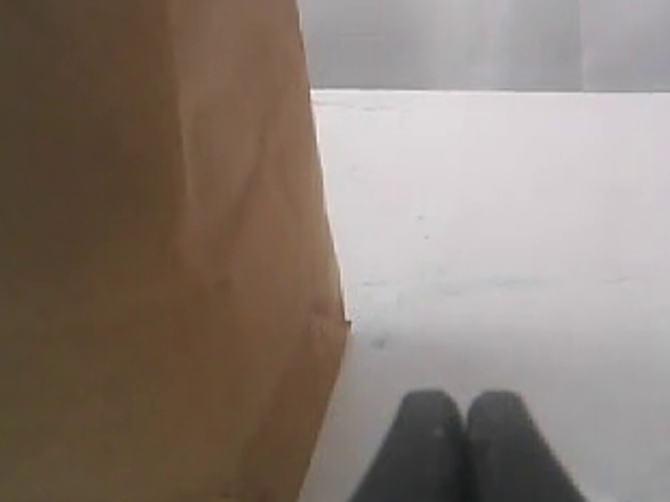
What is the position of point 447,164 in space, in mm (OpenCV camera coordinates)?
(70, -54, 656)

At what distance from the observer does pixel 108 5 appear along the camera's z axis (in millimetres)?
250

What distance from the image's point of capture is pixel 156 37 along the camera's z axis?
10.15 inches

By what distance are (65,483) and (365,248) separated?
0.853 feet

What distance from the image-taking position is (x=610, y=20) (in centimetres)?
79.2

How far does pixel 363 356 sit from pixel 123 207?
222mm

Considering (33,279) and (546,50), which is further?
(546,50)

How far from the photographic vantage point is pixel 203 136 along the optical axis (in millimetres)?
290

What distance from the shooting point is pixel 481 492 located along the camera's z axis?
0.309 ft

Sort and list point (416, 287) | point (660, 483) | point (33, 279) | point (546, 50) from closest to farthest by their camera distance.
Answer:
1. point (33, 279)
2. point (660, 483)
3. point (416, 287)
4. point (546, 50)

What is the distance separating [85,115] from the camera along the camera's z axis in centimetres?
26.6

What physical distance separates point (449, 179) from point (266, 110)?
0.305 meters

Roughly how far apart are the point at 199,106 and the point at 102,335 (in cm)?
7.2

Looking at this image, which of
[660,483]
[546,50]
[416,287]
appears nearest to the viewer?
[660,483]

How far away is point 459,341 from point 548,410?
63 millimetres

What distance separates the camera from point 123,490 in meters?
0.344

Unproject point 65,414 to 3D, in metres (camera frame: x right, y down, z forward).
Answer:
(-0.078, 0.047, 0.325)

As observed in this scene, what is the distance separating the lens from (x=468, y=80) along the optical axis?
0.847m

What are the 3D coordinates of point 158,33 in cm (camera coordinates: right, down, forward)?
(-4.2, -5.2, 25.7)

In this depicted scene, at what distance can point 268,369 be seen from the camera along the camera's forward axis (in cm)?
36.9

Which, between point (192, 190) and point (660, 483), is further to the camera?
point (660, 483)

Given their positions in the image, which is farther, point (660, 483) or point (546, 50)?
point (546, 50)

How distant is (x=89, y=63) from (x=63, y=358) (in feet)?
0.308
